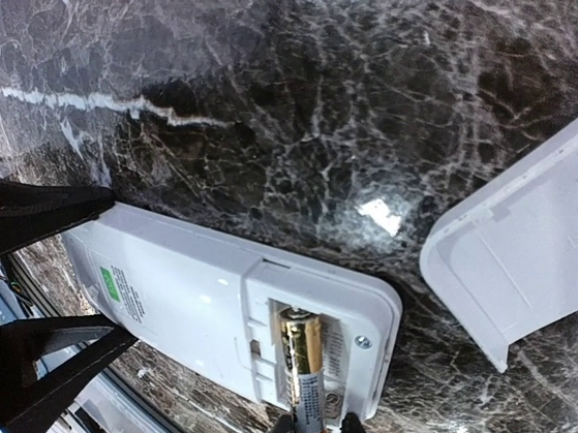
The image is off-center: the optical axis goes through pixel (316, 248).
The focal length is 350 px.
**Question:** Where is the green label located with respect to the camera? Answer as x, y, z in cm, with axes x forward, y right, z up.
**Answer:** (11.5, -7.6, -1.1)

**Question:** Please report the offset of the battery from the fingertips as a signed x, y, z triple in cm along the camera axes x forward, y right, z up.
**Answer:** (-1.2, -0.4, 3.4)

